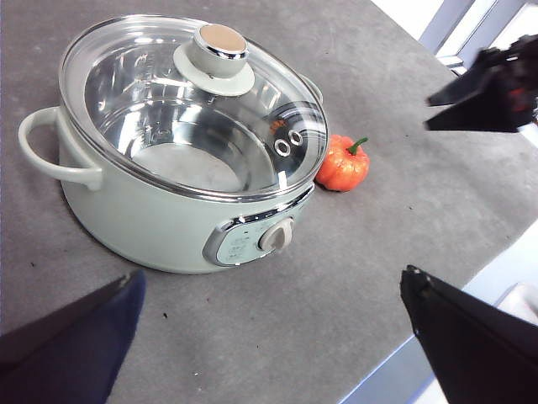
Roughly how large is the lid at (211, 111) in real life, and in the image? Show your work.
Actual size ≈ 24.4 cm
Opposite edges: (60, 81), (326, 134)
Size in the image = sqrt((326 - 60)^2 + (134 - 81)^2) = 271 px
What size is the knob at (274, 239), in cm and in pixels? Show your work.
Actual size ≈ 3.4 cm
Opposite edges: (260, 248), (292, 228)
Size in the image = sqrt((292 - 260)^2 + (248 - 228)^2) = 38 px
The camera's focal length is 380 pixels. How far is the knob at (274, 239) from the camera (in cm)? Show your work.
Depth = focal length * actual size / size in the image = 380 * 3.4 / 38 = 34.0 cm
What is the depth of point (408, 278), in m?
0.13
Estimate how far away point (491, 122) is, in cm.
41.6
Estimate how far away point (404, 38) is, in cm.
102.2
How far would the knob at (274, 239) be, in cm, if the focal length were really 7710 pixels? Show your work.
Depth = focal length * actual size / size in the image = 7710 * 3.4 / 38 = 689.8 cm
